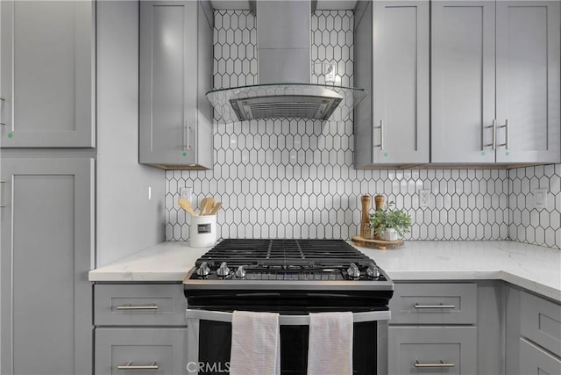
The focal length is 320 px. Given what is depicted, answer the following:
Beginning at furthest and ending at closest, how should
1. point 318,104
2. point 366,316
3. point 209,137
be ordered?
point 209,137 > point 318,104 > point 366,316

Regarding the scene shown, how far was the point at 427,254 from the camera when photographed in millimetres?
1759

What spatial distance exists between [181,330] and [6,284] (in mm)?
775

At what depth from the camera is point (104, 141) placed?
1453 mm

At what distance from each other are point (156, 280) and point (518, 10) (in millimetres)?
2389

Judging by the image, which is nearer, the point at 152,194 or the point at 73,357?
the point at 73,357

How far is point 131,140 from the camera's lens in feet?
5.64

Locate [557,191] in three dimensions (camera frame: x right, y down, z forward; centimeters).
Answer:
(163, 2, 188)

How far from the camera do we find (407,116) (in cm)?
181

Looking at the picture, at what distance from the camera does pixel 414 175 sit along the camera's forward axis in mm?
2213

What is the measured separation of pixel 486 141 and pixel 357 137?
2.41 ft

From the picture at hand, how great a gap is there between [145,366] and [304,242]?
3.48ft

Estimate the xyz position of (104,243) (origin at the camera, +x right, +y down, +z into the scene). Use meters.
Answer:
(-0.80, 0.26, 1.46)

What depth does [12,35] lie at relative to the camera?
1.39 m

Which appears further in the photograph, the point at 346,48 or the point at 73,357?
the point at 346,48

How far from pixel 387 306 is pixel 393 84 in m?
1.19

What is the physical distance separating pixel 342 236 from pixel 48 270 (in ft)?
5.44

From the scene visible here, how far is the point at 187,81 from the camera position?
1812 mm

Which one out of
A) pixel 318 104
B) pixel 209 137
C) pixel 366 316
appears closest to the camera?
pixel 366 316

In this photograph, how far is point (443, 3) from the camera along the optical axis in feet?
5.92

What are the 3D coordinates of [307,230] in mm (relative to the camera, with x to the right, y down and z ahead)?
(186, 298, 2221)

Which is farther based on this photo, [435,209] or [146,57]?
[435,209]

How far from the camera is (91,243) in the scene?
54.7 inches
